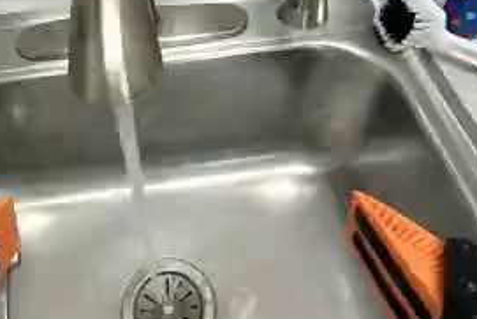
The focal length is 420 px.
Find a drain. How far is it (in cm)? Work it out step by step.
Position in the image: (168, 311)
Endpoints: (122, 310), (213, 310)
Apparent span = 213 - 122 = 91 px
True span ≈ 11.3 cm
Depth = focal length × true span / apparent span = 420 × 11.3 / 91 = 52.2 cm
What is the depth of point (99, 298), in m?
0.518
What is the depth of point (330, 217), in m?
0.550
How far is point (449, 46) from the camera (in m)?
0.425
